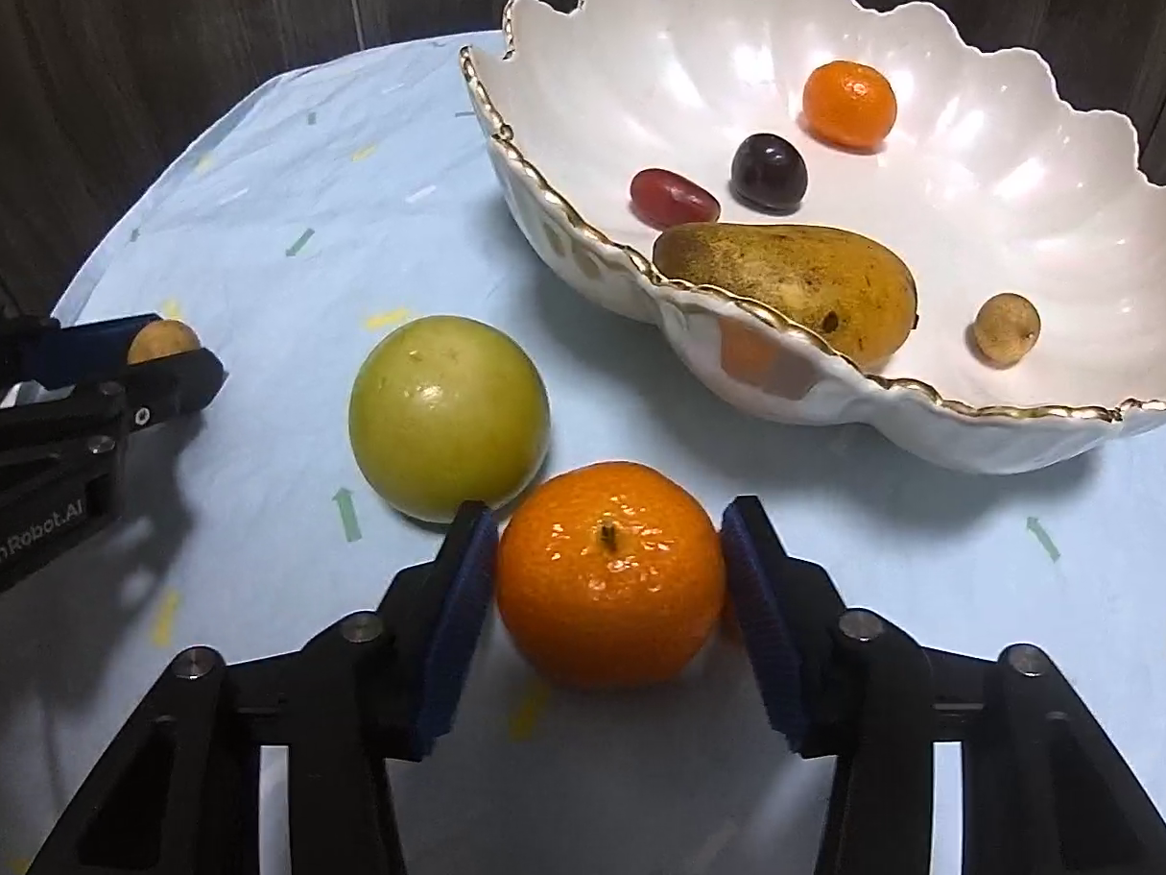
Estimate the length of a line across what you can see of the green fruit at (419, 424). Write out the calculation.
Real span ≈ 4.4 cm
Opposite edges: (352, 445), (543, 386)
Span in pixels = √((543 - 352)² + (445 - 386)²) = 200 px
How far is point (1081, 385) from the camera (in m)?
0.140
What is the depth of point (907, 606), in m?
0.122
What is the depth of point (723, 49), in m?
0.259
